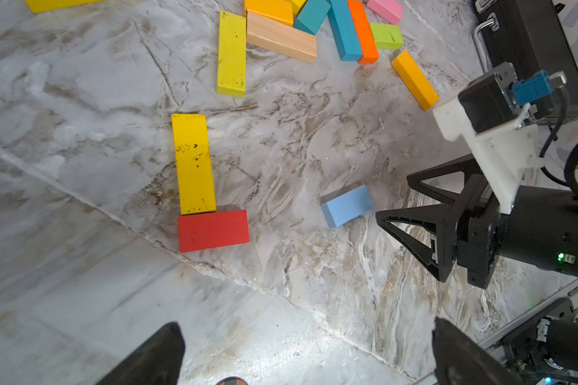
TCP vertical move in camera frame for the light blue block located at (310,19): up
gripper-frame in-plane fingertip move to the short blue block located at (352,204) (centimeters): right: 5, down: 6
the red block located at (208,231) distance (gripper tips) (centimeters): 16
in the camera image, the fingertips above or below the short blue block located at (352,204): below
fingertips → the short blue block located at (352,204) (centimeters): 21
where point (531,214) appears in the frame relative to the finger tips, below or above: above
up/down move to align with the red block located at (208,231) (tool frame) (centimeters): down: 4
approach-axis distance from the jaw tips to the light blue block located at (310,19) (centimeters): 33
